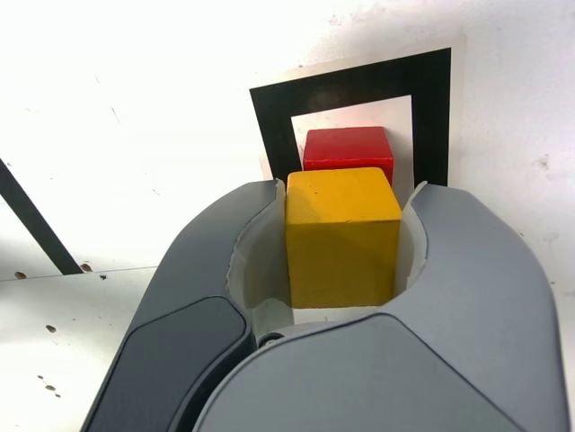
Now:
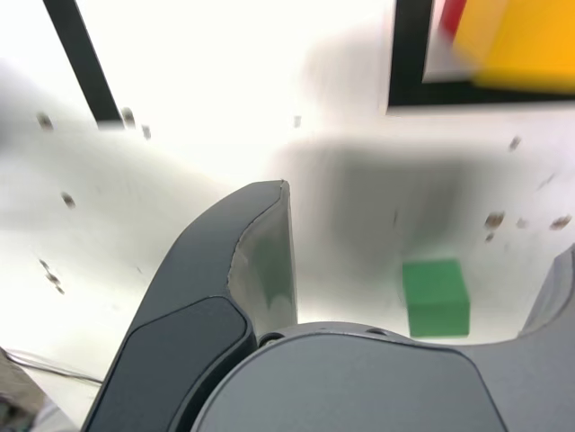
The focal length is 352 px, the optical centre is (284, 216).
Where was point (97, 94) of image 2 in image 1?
[59, 256]
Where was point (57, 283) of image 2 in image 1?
[53, 390]
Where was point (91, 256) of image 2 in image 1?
[79, 368]
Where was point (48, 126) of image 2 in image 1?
[24, 278]
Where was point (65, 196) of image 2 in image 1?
[48, 327]
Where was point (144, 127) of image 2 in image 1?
[102, 276]
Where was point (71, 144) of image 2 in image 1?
[46, 291]
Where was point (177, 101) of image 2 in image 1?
[123, 257]
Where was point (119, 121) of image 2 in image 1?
[80, 272]
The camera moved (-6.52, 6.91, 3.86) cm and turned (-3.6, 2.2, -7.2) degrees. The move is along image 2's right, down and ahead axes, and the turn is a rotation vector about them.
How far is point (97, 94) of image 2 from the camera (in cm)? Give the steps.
In image 1: (59, 256)
Lens distortion: small
Without the rotation = (59, 256) rotated by (3.6, -2.2, 7.2) degrees = (38, 205)
Parallax in y = 205 - 94 = 111 px
Pixels from centre = 205 - 216 = -11 px
Depth = (focal length · move down - pixels from centre · move ahead) / parallax = (352 · 6.91 - (-11) · 3.86) / 111 = (2432.32 - (-42.46)) / 111 = 2474.78 / 111 = 22.3 cm
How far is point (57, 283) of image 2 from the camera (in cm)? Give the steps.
In image 1: (53, 390)
Lens distortion: small
Without the rotation = (53, 390) rotated by (3.6, -2.2, 7.2) degrees = (21, 337)
Parallax in y = 337 - 283 = 54 px
Pixels from centre = 337 - 216 = 121 px
Depth = (focal length · move down - pixels from centre · move ahead) / parallax = (352 · 6.91 - 121 · 3.86) / 54 = (2432.32 - 467.06) / 54 = 1965.26 / 54 = 36.4 cm
